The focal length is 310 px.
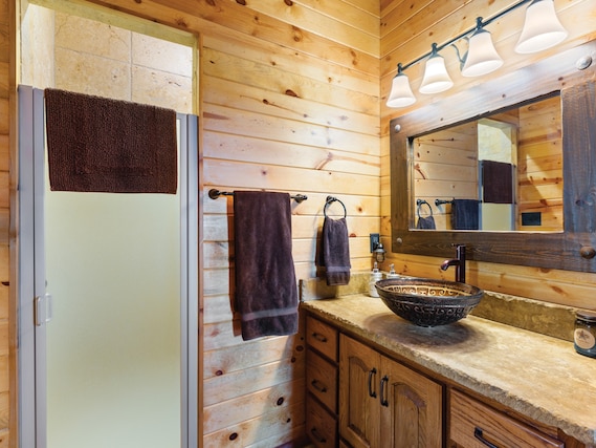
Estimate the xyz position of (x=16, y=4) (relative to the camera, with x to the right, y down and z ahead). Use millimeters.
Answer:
(-1013, -789, 1175)

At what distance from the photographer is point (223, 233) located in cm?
151

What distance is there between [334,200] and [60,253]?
1.26m

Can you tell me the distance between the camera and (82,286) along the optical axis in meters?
1.29

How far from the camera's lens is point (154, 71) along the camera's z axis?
1.96 metres

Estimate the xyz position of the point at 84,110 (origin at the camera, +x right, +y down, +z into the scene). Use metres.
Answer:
(-0.80, -0.43, 1.21)

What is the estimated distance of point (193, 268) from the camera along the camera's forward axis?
4.73 feet

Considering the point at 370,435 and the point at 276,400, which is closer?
the point at 370,435

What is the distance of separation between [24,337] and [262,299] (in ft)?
2.90

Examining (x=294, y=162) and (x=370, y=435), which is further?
(x=294, y=162)

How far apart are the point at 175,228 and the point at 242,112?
64 cm

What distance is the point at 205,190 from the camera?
1.46m

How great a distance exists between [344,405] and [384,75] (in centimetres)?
184

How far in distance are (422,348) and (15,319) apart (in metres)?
1.43

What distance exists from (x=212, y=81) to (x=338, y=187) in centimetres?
85

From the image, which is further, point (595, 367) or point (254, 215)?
point (254, 215)

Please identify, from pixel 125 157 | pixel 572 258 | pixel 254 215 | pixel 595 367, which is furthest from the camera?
pixel 254 215

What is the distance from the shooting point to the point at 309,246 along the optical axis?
1721 mm

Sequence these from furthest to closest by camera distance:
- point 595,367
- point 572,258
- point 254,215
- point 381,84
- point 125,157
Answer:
point 381,84, point 254,215, point 125,157, point 572,258, point 595,367

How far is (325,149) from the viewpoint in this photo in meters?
1.76

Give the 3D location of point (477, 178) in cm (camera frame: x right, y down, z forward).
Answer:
(85, -21, 144)

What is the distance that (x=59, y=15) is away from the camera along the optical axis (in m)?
1.83

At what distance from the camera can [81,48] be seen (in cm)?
187
